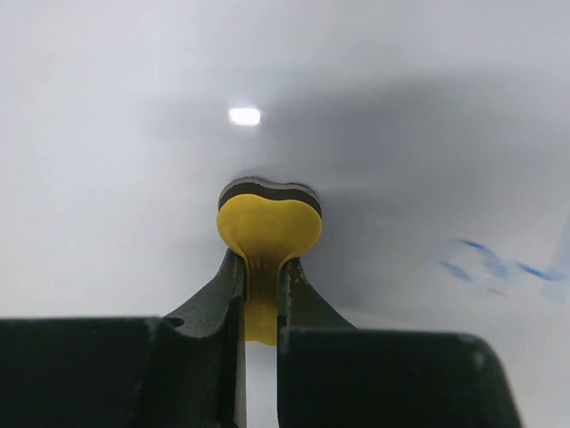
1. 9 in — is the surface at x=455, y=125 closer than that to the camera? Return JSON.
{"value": true}
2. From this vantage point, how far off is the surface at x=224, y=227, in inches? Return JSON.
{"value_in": 4.8}
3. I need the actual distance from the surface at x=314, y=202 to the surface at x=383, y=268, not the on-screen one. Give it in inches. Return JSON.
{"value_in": 1.7}
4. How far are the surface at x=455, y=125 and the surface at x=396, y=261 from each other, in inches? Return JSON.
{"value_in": 2.2}
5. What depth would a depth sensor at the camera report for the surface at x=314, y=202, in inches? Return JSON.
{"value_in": 5.0}
